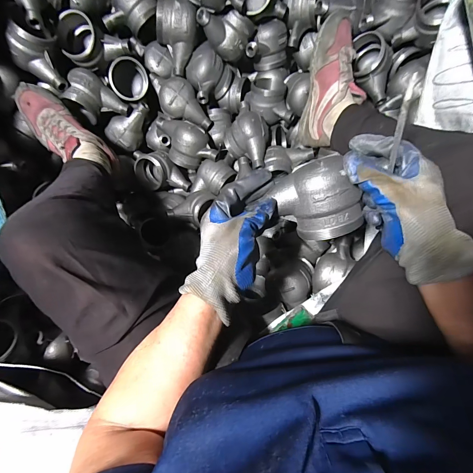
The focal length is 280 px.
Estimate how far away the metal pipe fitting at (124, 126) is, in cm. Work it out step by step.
Endpoints: (133, 108), (133, 152)
Physical size ≈ 10.4 cm
Size in the image = 152 − 108 = 44 px
Distance from the camera = focal length × physical size / size in the image = 280 × 10.4 / 44 = 66.2 cm
